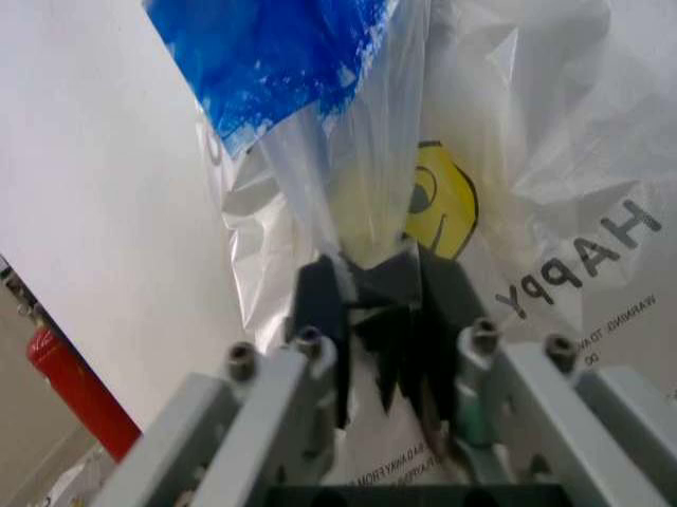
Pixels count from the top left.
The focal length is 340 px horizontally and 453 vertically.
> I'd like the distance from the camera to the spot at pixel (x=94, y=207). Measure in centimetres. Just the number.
48.8
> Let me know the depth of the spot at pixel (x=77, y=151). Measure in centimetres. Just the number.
44.9
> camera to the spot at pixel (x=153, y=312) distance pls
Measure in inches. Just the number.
21.5
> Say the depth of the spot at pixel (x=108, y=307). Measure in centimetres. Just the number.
59.7
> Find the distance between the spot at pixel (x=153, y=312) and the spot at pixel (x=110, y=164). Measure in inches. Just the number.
7.5
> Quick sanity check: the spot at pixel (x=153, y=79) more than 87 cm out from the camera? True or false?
False.
